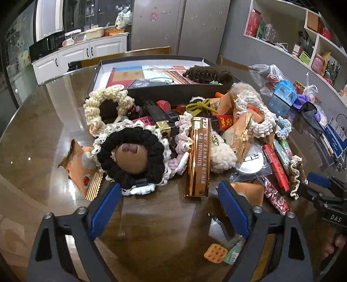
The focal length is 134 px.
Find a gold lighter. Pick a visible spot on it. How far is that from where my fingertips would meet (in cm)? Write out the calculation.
Where the fingertips would meet: pixel (169, 180), depth: about 13.1 cm
Gold lighter: pixel (198, 156), depth: about 12.2 cm
Ahead = object depth - fingertip depth = 12.2 - 13.1 = -0.9 cm
Right of the fingertips: about 2.7 cm
Down from the fingertips: about -2.4 cm
Total distance = sqrt(ahead^2 + right^2 + down^2) = sqrt((-0.9)^2 + 2.7^2 + (-2.4)^2) = 3.7 cm
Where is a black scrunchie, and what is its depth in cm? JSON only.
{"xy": [130, 156], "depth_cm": 11.2}
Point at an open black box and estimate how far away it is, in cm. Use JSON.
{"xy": [174, 93], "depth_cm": 18.6}
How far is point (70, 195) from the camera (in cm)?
10.6
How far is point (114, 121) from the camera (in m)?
0.16
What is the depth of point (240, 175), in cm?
13.7
